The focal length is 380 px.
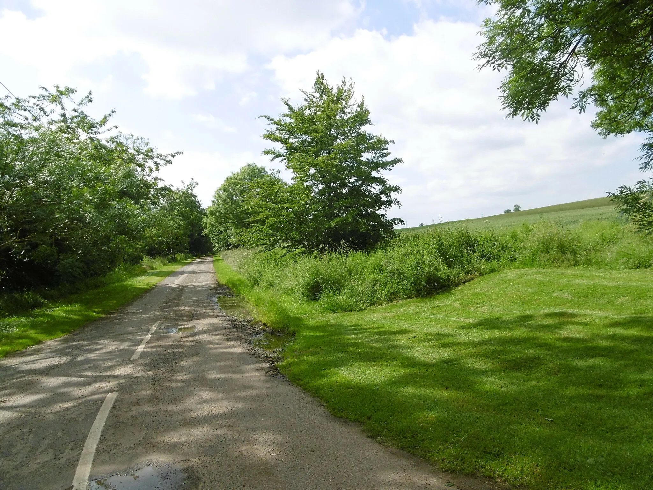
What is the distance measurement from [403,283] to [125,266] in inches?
1229

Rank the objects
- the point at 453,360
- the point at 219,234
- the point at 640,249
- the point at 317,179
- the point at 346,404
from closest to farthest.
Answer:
1. the point at 346,404
2. the point at 453,360
3. the point at 640,249
4. the point at 317,179
5. the point at 219,234

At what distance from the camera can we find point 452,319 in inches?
386

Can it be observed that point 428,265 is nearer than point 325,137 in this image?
Yes

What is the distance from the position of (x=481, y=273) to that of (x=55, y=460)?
13.6 meters

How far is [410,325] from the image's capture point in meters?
9.69

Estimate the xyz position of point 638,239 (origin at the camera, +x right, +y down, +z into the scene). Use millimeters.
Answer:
(9414, -178, 11484)

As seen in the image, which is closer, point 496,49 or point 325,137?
point 496,49

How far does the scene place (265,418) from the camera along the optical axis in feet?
17.4

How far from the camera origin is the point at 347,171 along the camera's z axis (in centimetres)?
2069

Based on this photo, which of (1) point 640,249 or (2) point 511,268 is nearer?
(1) point 640,249

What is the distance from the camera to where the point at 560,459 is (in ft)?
11.8

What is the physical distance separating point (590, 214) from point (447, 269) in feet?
53.3

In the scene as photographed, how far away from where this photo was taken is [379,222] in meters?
22.1

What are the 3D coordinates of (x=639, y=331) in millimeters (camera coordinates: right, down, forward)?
(5466, 1514, 6648)

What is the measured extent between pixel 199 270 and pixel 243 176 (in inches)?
994

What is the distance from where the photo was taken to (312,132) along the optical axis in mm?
21203

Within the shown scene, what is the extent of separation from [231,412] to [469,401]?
332 cm

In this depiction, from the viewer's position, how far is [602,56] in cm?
633

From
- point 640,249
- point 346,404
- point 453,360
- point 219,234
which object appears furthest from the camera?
point 219,234

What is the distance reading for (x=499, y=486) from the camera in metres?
3.48

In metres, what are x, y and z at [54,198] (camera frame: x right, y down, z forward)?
(-10.57, -1.81, 14.75)

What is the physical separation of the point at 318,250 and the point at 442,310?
11045 mm
